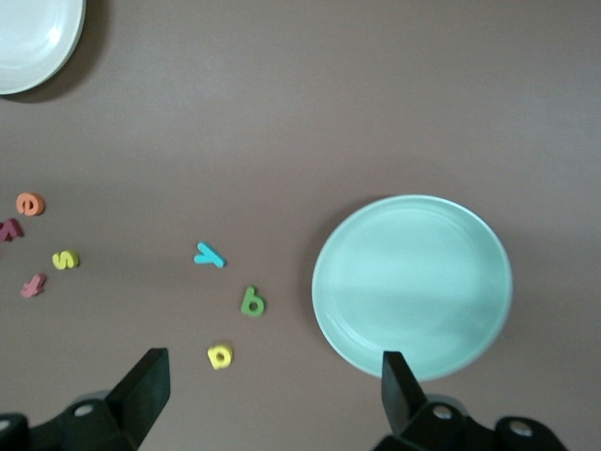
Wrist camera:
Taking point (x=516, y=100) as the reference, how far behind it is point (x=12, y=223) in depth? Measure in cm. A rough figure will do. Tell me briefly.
Point (x=12, y=223) sits deeper in the scene than point (x=516, y=100), by 6 centimeters.
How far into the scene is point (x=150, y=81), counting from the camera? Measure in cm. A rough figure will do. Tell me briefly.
From the viewpoint of this photo, point (x=150, y=81) is 37 centimeters away.
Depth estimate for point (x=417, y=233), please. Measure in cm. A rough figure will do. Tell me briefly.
In this image, the depth of point (x=417, y=233) is roughly 38 centimeters.
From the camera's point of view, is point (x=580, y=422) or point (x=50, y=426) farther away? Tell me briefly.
For point (x=50, y=426) versus point (x=580, y=422), the deeper object is point (x=580, y=422).
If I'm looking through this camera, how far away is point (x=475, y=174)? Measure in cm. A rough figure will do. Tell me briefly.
Point (x=475, y=174) sits 36 centimeters from the camera.
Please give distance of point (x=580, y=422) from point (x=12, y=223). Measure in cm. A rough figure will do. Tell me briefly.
Between point (x=580, y=422) and point (x=12, y=223), the distance is 68 centimeters.
